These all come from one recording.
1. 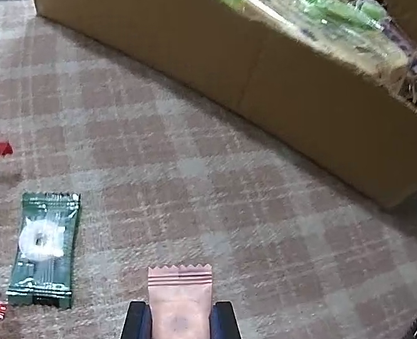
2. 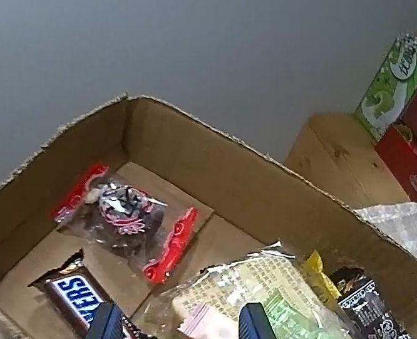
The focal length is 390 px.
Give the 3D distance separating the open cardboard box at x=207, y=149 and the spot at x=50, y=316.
Roughly 14.8 cm in a straight line.
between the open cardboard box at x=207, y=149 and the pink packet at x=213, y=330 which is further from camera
My answer is the open cardboard box.
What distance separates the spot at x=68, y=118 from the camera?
Close to 65.8 cm.
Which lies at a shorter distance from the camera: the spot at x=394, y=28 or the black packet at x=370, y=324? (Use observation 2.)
The black packet at x=370, y=324 is closer to the camera.
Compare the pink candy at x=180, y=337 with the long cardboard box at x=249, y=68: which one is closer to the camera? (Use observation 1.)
Pretty sure it's the pink candy.
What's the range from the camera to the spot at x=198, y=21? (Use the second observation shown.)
60.8 cm or so.
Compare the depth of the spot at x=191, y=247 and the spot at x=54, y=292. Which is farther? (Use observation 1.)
The spot at x=191, y=247 is further.
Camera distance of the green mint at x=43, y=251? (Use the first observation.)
Looks like 13.5 cm.
